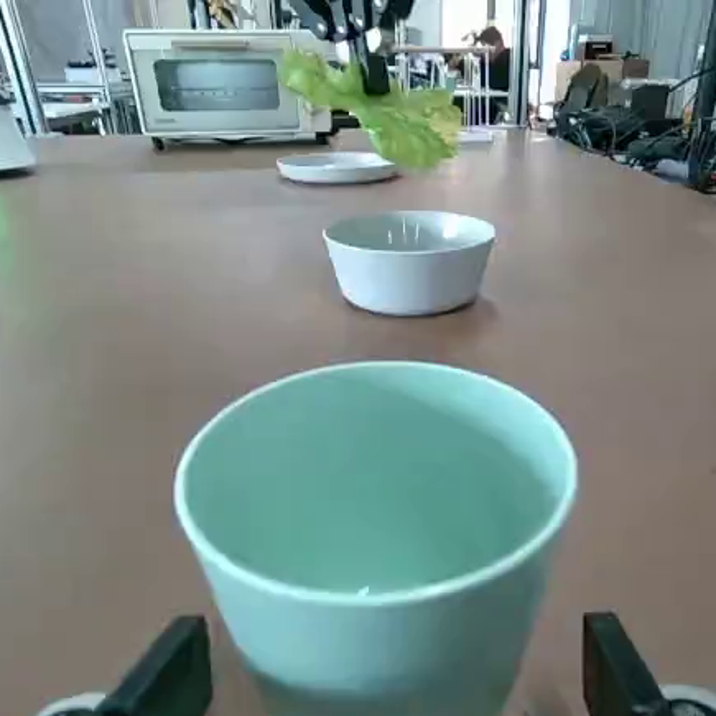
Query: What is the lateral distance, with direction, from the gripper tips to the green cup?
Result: left: 0.3 inches
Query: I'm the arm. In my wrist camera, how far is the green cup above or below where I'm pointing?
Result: up: 0.3 inches
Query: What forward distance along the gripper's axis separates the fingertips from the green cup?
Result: 0.9 inches
